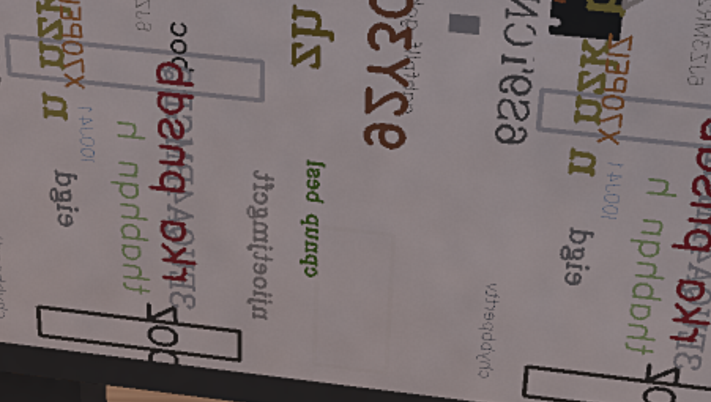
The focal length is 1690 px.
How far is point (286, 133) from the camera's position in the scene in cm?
45.1

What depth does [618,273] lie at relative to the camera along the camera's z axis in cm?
45.4

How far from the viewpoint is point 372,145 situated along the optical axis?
44.8 centimetres

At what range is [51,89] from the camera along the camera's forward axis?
1.496ft

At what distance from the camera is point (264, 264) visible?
1.547 ft

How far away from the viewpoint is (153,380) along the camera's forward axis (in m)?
0.498
